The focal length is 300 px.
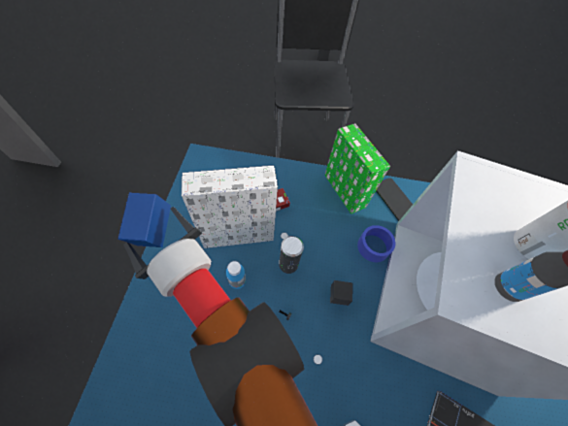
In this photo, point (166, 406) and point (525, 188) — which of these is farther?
point (166, 406)

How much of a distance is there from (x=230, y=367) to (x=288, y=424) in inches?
3.39

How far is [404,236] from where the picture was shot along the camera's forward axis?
87.4cm

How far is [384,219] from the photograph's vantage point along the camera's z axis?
91.5 cm

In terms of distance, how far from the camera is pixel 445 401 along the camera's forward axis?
2.226 ft

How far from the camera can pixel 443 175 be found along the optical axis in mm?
673

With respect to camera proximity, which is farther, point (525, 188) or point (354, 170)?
point (354, 170)

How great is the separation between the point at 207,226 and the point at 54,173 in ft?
5.568

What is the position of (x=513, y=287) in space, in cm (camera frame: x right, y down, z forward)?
(34.3, 11.2, 45.2)

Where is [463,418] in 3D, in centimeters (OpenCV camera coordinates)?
(39.2, 44.9, 66.5)

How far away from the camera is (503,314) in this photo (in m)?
0.463

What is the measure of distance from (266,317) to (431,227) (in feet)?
2.097

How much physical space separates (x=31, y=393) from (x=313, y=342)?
4.482 ft

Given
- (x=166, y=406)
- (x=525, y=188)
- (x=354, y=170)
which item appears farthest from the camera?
(x=354, y=170)

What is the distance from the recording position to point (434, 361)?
0.670m

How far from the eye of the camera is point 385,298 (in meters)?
0.781

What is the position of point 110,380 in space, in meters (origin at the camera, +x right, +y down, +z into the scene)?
(-0.385, 0.371, 0.668)

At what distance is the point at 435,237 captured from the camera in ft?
2.855

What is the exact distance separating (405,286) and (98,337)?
4.601ft

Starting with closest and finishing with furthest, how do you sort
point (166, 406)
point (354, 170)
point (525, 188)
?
point (525, 188)
point (166, 406)
point (354, 170)

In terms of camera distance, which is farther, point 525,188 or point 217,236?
point 217,236

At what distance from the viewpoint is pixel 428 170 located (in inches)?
80.60

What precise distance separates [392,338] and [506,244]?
29.1 centimetres
